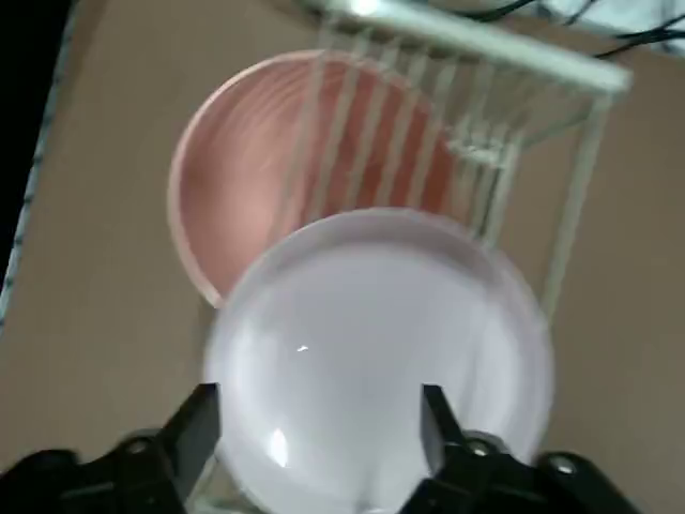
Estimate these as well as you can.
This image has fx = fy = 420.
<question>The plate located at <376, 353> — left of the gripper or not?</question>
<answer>No</answer>
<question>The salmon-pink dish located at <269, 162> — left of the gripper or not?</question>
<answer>Yes</answer>
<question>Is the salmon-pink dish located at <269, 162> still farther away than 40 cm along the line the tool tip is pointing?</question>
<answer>No</answer>
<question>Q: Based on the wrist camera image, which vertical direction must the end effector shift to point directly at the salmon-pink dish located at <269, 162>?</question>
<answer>up</answer>
